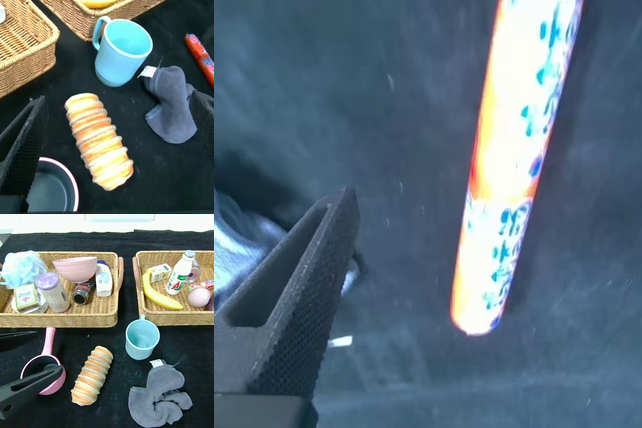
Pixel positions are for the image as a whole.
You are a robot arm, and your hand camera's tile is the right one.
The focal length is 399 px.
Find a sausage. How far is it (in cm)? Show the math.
Location: (519, 159)
Endpoints: (472, 158), (541, 170)
Size in pixels = √((541 - 472)² + (170 - 158)²) = 70 px
Physical size ≈ 2.7 cm
Distance = focal length · physical size / size in pixels = 399 · 2.7 / 70 = 15.4 cm
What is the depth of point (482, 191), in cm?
16.0
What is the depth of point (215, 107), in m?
0.18
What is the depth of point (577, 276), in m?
0.20
